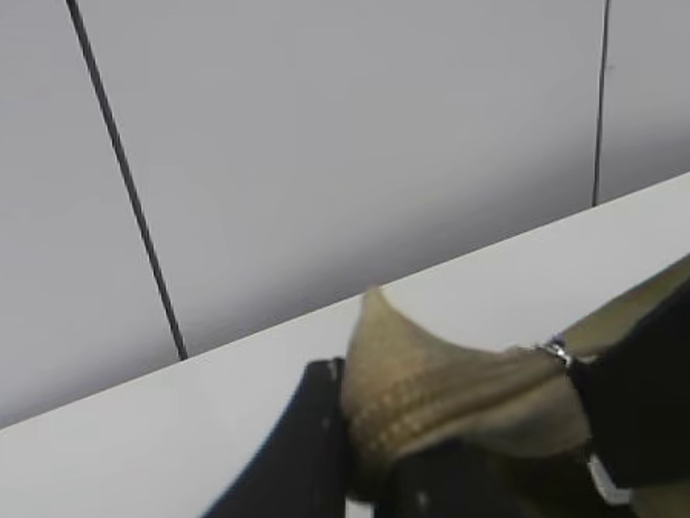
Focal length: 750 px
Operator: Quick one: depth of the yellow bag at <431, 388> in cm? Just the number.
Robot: 9.9
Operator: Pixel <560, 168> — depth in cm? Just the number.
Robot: 64.7
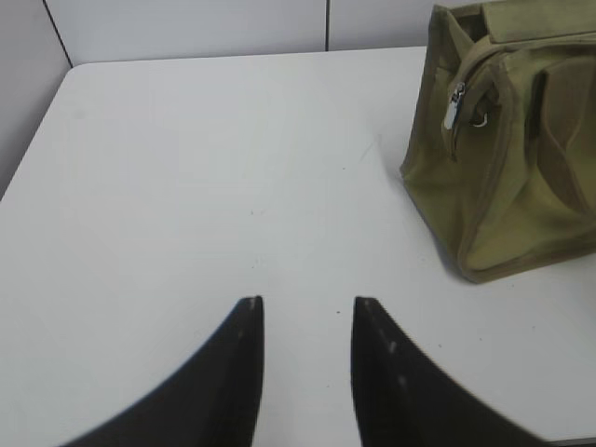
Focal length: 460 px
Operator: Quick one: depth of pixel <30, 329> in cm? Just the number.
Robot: 39.2
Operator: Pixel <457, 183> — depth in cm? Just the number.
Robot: 41.8
